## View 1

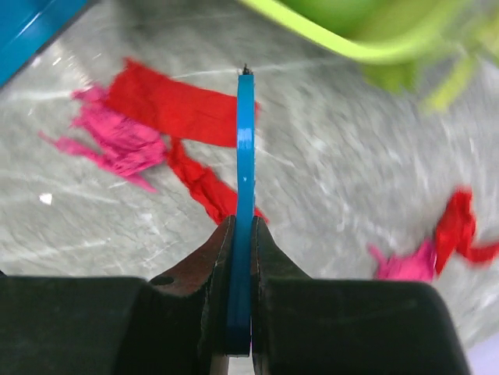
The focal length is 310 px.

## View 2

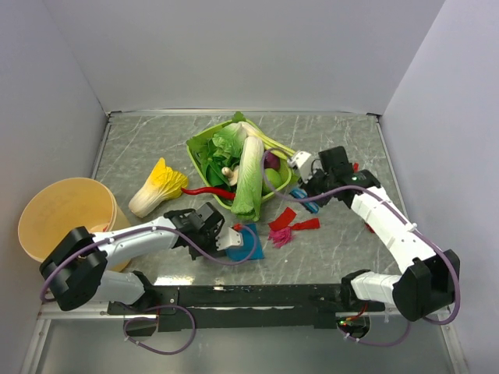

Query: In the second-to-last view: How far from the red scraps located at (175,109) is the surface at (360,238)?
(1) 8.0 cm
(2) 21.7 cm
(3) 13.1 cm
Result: (2) 21.7 cm
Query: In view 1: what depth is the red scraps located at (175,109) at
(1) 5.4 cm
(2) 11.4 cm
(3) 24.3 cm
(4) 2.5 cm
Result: (3) 24.3 cm
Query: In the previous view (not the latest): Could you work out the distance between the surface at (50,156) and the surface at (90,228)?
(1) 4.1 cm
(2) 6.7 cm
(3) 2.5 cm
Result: (2) 6.7 cm
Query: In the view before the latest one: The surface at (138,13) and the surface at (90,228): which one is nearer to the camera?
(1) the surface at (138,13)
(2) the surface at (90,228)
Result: (1) the surface at (138,13)
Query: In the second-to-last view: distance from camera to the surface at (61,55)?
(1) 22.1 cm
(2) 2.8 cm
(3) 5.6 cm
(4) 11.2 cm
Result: (1) 22.1 cm
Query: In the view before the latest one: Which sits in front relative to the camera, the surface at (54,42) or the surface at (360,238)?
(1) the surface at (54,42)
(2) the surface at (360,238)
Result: (1) the surface at (54,42)
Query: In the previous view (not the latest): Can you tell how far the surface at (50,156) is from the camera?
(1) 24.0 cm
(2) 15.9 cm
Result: (1) 24.0 cm
